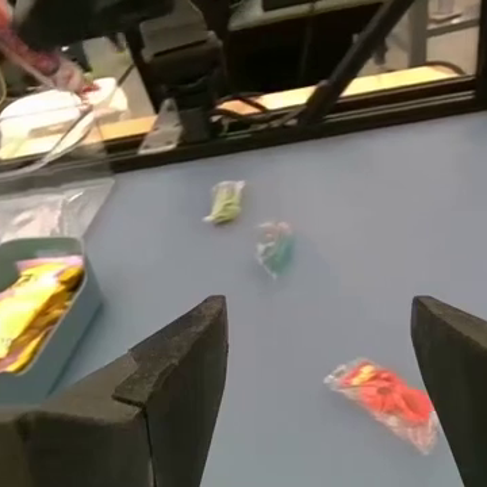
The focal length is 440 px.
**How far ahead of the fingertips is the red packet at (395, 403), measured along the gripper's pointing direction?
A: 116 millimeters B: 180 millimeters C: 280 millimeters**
A

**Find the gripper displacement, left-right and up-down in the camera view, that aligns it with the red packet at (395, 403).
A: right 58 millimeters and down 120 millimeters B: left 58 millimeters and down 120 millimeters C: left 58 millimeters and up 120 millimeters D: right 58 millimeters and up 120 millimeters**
A

